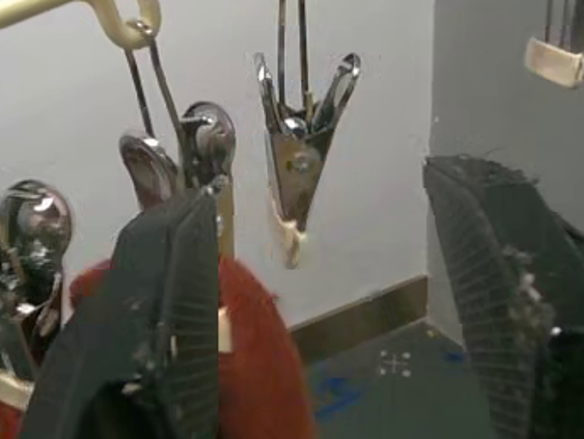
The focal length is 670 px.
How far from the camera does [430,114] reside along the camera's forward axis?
3.315ft

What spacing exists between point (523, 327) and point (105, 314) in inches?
1.74

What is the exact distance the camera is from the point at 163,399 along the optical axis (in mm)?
68

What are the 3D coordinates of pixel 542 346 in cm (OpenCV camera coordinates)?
(2.5, 1.3, 6.9)

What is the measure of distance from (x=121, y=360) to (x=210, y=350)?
0.70 inches

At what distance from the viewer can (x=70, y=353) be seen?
0.07 metres

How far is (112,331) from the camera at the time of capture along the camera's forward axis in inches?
2.80

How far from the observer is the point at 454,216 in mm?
91

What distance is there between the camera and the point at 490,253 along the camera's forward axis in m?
0.08

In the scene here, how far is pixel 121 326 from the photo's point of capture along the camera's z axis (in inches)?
2.81

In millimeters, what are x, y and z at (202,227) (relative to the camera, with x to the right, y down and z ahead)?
(-12, 1, 91)

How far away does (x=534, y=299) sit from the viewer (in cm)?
7.0

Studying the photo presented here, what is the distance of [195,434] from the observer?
7.5 centimetres

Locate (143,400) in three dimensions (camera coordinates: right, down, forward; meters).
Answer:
(-0.015, 0.018, 0.067)
